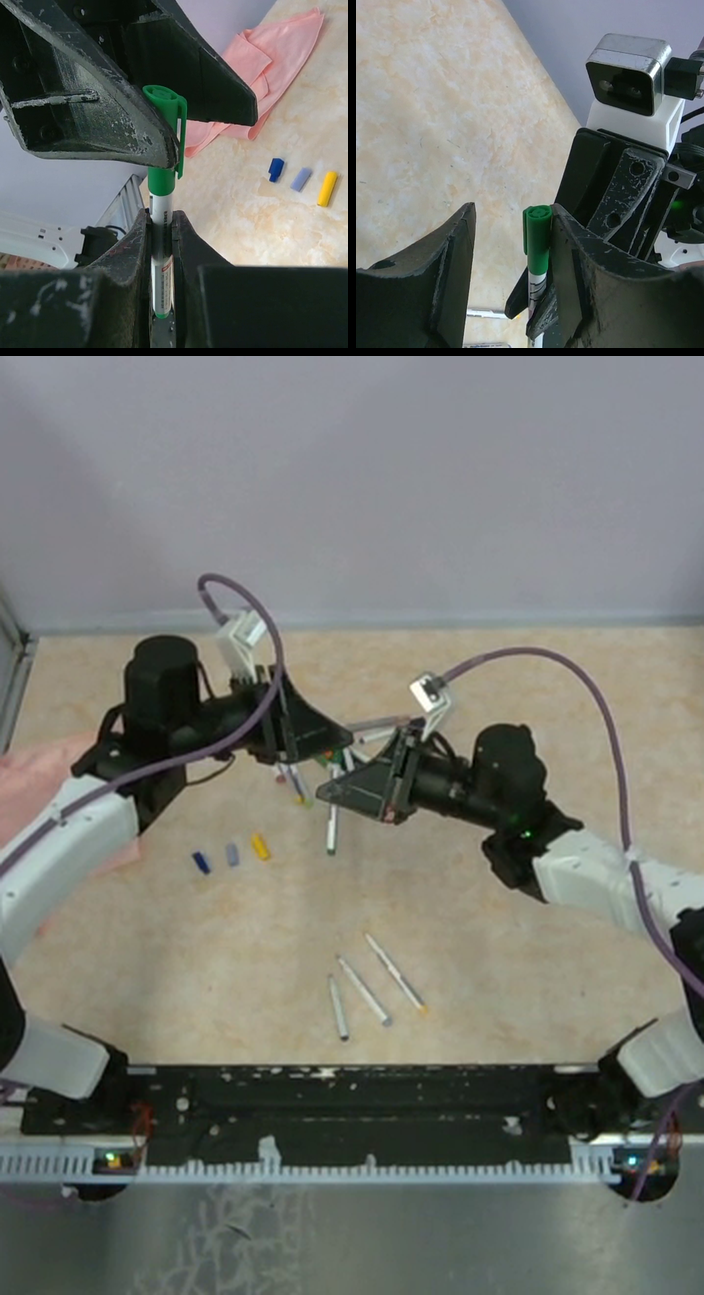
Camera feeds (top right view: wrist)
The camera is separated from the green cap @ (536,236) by 13.3 cm.
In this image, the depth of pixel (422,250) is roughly 8.4 cm.
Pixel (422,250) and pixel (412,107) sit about 38.1 cm from each other.
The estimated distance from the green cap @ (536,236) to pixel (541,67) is 64.3 cm.
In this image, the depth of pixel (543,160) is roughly 60.5 cm.
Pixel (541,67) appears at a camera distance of 70.5 cm.
